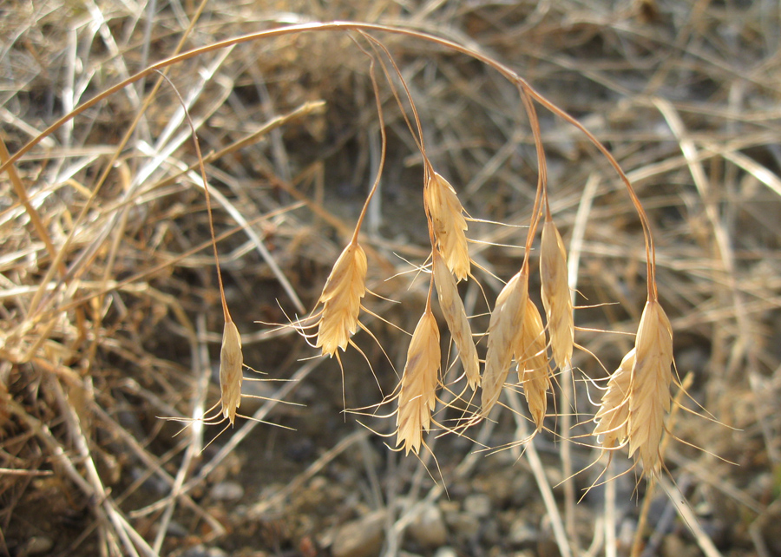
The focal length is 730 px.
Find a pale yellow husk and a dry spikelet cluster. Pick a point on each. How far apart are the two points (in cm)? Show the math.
Pale yellow husk: pixel (651, 386), depth: about 10.5 cm
Dry spikelet cluster: pixel (555, 294), depth: about 10.1 cm
Gap across the image: about 2.0 cm
Depth gap = 10.5 - 10.1 = 0.4 cm
Total distance = sqrt(gap across the image^2 + depth gap^2) = sqrt(2.0^2 + 0.4^2) = 2.0 cm
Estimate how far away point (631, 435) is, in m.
0.104
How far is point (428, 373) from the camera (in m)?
0.106
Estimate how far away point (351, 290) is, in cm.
11.0
